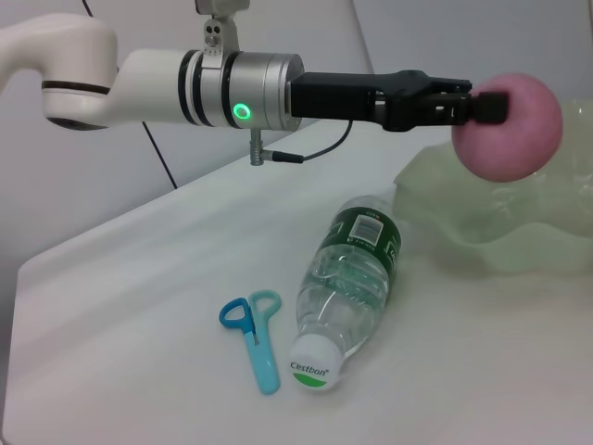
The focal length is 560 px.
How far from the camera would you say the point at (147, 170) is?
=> around 82.2 centimeters
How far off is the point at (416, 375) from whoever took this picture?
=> around 34.7 centimeters
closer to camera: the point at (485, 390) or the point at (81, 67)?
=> the point at (485, 390)
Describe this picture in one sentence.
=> A robot arm with a black gripper holds a pink round object above a white table with a plastic bottle, blue scissors and a pale green container on it.
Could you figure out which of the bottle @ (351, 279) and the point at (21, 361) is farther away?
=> the point at (21, 361)
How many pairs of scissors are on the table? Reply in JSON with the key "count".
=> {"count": 1}
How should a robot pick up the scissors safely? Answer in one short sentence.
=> Grip them by the closed light blue end, keeping the blades shut.
